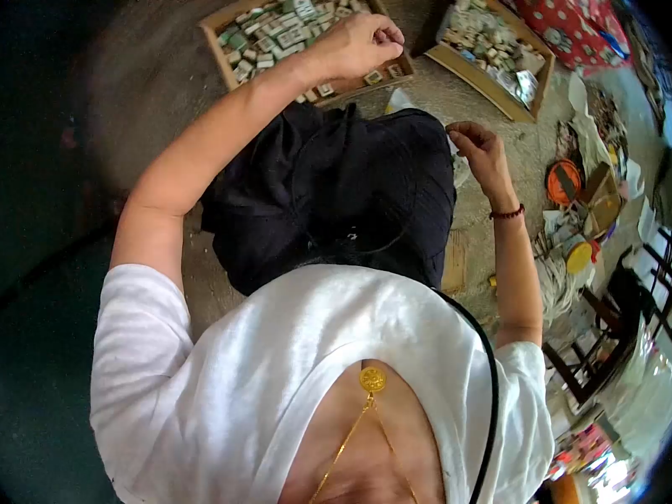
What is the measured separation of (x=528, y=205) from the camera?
2.208 ft

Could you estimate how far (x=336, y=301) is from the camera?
0.22m

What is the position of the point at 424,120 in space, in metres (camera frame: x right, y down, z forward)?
(0.150, -0.216, 0.372)

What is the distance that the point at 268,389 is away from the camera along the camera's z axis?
15.3 centimetres

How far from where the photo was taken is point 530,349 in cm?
24.2

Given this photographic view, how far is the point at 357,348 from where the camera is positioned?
0.654 ft

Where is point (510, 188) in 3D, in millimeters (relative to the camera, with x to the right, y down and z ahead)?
(223, -79, 268)

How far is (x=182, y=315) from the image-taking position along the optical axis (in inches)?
6.88

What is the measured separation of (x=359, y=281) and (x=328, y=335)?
62mm

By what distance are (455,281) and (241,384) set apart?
31.69 inches

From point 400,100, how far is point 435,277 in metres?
0.45

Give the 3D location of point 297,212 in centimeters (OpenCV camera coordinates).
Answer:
(-5.1, -5.4, 34.4)

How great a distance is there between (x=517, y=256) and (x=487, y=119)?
0.53 meters

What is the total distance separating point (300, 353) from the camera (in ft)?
0.58

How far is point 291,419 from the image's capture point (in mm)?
138

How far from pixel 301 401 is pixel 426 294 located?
0.14 metres

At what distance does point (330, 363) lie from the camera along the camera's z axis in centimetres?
18.2
